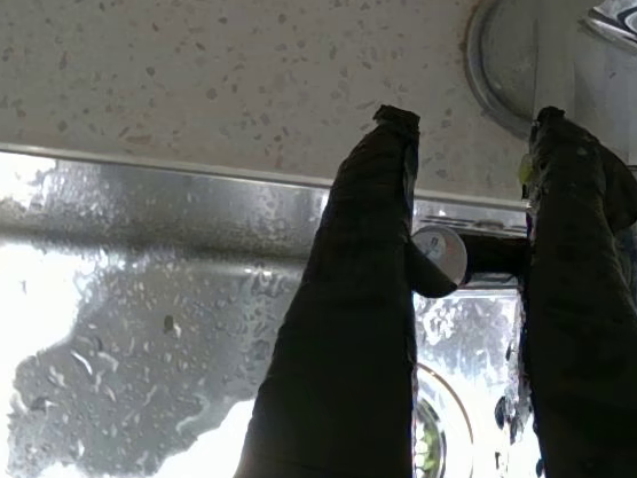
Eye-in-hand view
1. Depth of the surface at (x=150, y=40) from the viewer?
9.0 inches
2. How far away does the surface at (x=123, y=127) sit from the point where this was shot?
9.0 inches
3. Judging from the image, how far is the surface at (x=150, y=40) from the surface at (x=548, y=13)?
4.6 inches
4. The surface at (x=327, y=25) and the surface at (x=548, y=13): which one is nearer to the camera?
the surface at (x=548, y=13)
5. Quick one: the surface at (x=623, y=126) or the surface at (x=235, y=25), which is farther out from the camera?
the surface at (x=235, y=25)
6. From where this photo was taken, how far away is the surface at (x=190, y=70)?
9.0 inches
